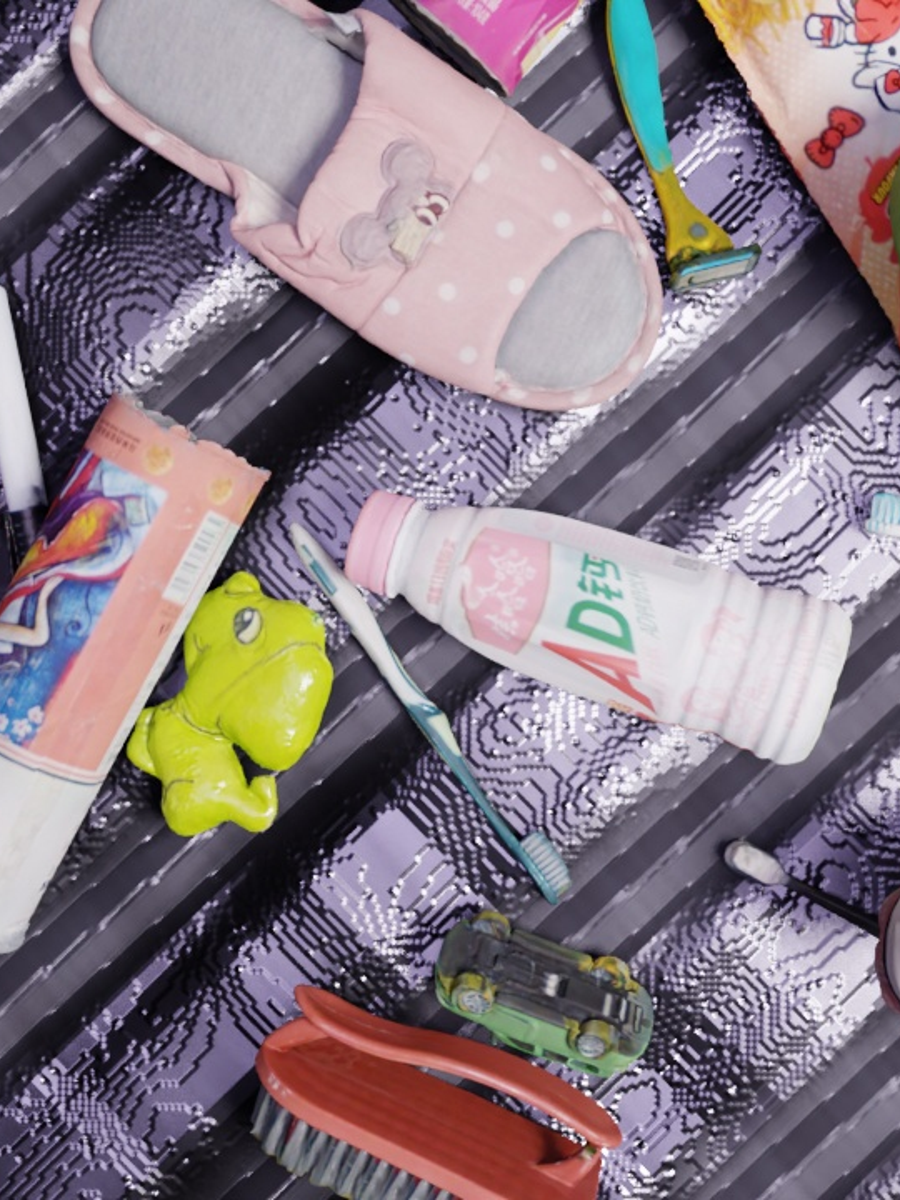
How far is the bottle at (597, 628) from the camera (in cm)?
60.8
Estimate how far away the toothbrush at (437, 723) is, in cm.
63.1
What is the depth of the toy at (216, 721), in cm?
62.1
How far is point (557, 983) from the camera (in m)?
0.595
